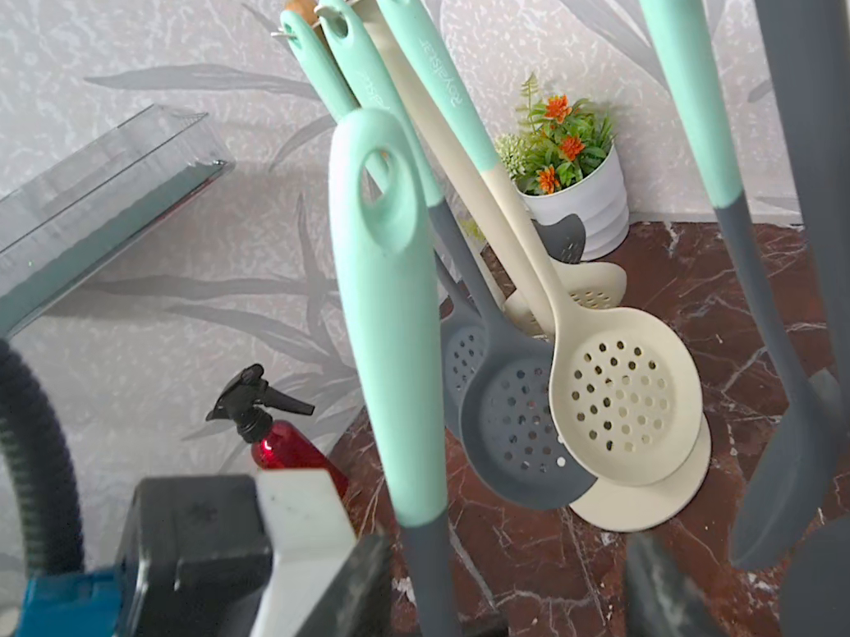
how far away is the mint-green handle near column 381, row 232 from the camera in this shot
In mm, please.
107 mm from the camera.
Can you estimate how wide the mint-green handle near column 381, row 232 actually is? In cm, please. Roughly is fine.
2 cm
